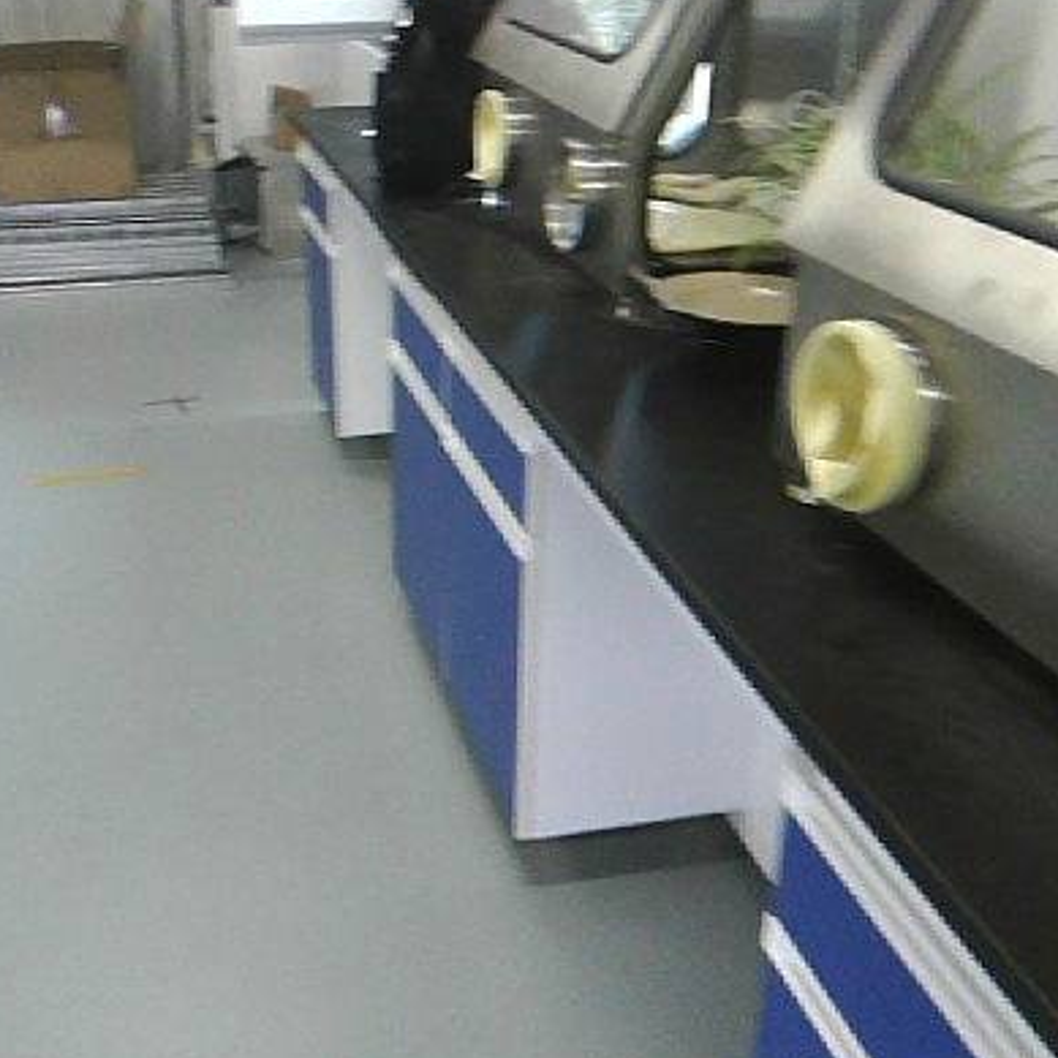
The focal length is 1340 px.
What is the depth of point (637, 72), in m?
1.636
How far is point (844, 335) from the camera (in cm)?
106.9
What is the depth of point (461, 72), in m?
2.312
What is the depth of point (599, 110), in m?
1.668
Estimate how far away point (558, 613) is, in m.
1.733
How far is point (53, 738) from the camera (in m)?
2.212
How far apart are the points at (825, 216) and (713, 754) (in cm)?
97.5
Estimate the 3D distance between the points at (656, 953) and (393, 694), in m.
0.648
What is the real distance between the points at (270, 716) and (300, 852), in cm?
28.9
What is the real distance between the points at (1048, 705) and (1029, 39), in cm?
112.9
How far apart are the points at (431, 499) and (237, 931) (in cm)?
68.9
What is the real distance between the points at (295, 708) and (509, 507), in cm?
78.5
